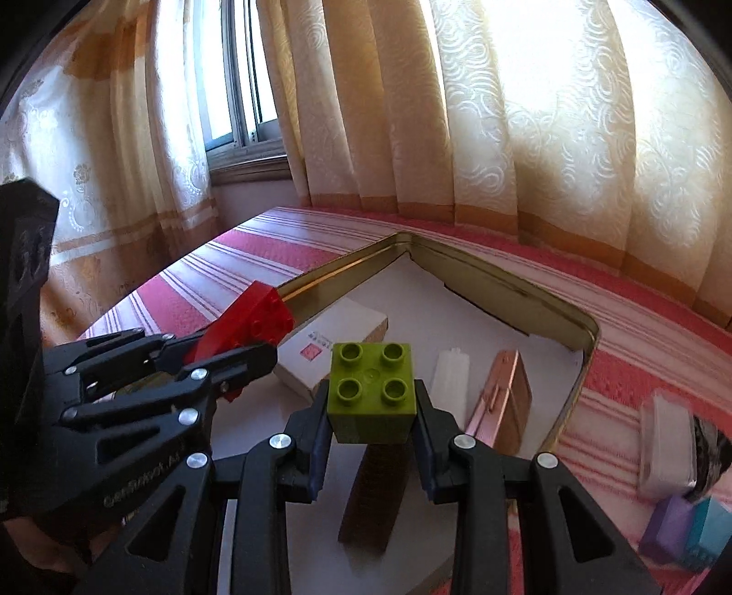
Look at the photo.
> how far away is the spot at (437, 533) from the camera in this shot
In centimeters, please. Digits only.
10
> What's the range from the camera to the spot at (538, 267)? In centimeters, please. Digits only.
29
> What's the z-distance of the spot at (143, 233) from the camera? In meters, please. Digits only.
0.77
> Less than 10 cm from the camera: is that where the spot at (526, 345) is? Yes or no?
No.
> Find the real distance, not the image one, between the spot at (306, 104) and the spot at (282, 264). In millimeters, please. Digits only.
289
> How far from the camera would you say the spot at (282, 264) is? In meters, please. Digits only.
0.34
